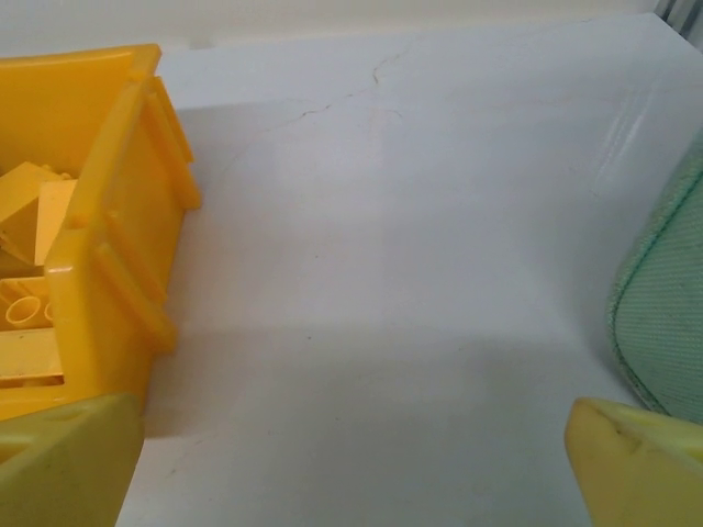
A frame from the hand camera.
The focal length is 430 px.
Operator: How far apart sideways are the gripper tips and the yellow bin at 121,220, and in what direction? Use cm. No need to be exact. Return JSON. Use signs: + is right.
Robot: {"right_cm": -8}
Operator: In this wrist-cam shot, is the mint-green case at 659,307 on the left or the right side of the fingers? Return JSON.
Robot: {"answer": "right"}
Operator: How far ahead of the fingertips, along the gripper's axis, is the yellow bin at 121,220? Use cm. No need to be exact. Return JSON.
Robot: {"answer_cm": 7}
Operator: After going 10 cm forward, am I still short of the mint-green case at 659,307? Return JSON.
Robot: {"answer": false}
